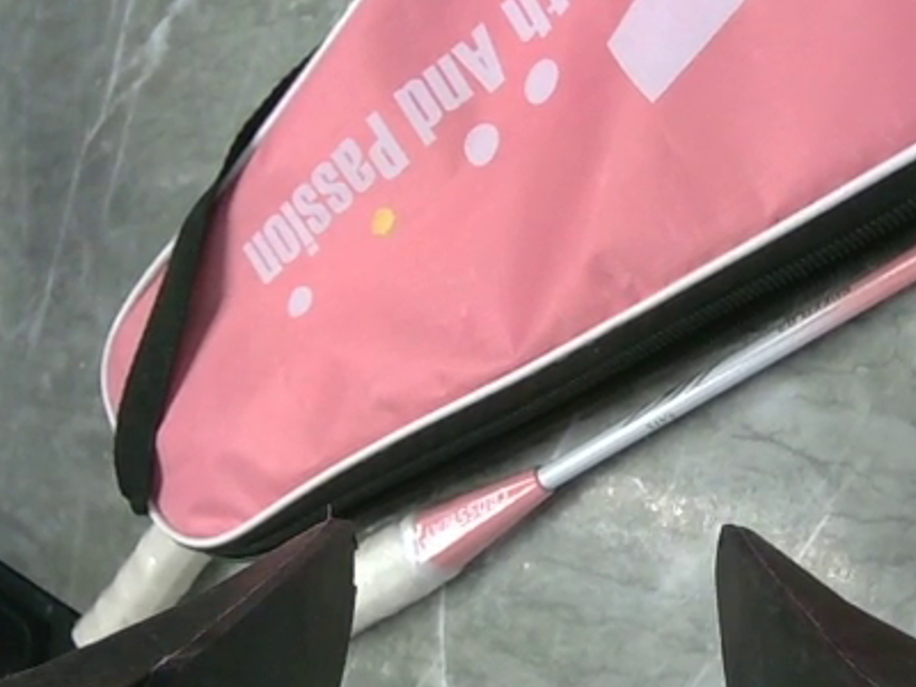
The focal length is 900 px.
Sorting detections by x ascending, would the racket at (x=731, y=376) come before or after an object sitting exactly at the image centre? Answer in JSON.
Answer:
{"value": "after"}
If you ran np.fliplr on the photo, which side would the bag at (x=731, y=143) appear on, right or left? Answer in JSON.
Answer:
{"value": "left"}
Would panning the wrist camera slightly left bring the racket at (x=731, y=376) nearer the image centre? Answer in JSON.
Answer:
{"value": "no"}
